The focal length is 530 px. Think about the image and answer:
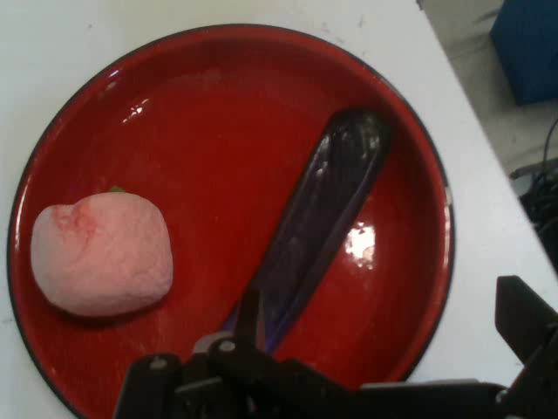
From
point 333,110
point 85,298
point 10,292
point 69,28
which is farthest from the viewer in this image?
point 69,28

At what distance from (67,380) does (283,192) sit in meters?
0.16

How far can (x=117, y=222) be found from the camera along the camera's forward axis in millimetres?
265

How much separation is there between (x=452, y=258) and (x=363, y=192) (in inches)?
2.27

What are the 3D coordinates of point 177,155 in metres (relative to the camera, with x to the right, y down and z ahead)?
(-0.064, -0.033, 0.332)

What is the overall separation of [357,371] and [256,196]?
0.12 meters

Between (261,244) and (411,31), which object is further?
(411,31)

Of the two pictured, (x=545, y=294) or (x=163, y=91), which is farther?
(x=163, y=91)

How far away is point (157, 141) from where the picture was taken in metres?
0.33

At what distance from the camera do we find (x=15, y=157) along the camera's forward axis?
0.34 metres

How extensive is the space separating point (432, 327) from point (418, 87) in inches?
6.11

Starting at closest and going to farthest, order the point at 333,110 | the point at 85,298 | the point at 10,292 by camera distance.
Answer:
the point at 85,298 < the point at 10,292 < the point at 333,110

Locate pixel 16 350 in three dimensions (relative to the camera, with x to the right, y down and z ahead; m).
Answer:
(-0.154, 0.083, 0.311)

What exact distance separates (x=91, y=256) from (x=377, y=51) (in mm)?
219

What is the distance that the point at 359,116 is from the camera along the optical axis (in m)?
0.29

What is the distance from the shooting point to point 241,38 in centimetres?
32.2

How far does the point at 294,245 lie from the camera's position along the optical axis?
0.922ft

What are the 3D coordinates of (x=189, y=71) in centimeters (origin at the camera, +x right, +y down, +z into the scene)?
(-5.7, -8.7, 33.5)

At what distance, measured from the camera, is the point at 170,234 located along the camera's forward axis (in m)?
0.32

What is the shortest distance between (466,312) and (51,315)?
0.753 feet

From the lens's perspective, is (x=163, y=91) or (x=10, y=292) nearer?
(x=10, y=292)

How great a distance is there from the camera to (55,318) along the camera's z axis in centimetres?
29.4

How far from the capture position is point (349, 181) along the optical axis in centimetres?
28.5
